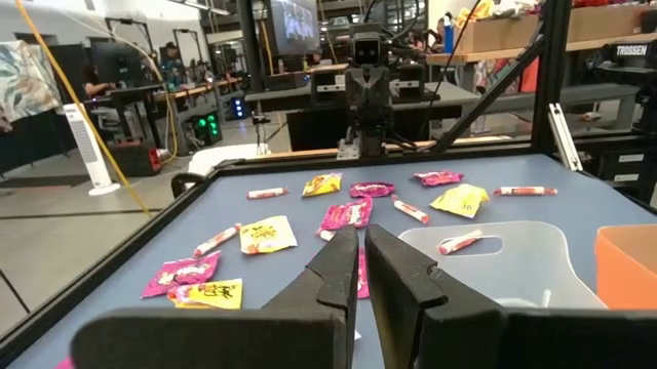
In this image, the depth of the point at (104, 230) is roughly 267 cm.
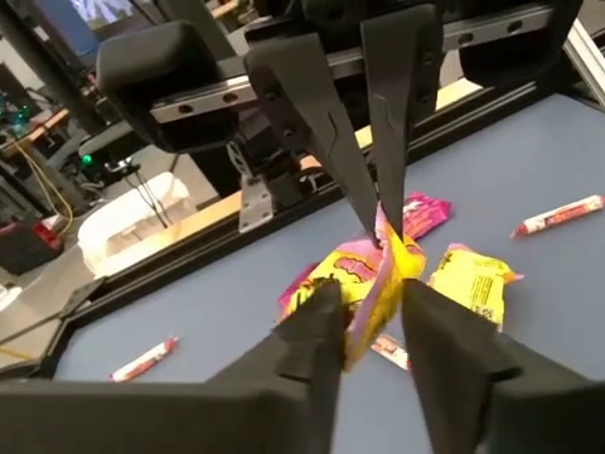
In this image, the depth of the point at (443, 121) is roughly 53 cm.
